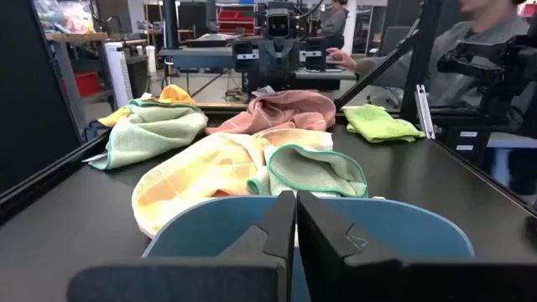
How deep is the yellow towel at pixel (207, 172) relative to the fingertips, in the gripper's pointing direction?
228 mm.
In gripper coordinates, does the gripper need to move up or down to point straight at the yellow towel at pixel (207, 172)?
Down.
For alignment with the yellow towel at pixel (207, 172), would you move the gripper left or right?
Left.
